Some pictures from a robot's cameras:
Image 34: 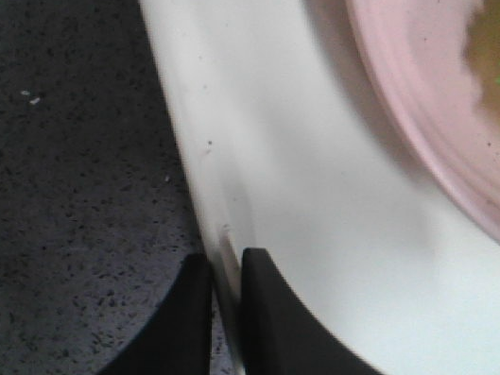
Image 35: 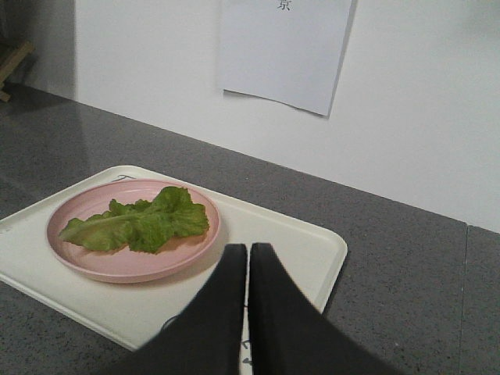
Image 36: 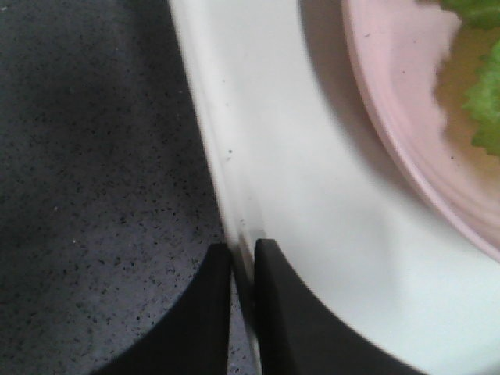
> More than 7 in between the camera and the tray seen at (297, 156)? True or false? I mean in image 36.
false
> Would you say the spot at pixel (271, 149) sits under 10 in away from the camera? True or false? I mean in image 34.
true
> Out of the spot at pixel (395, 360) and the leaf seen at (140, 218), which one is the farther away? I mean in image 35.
the leaf seen at (140, 218)
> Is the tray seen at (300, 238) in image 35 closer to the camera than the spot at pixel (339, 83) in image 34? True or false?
false
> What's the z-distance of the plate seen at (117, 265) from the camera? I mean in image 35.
16.4 in
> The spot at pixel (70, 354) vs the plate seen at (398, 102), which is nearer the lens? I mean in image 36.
the plate seen at (398, 102)
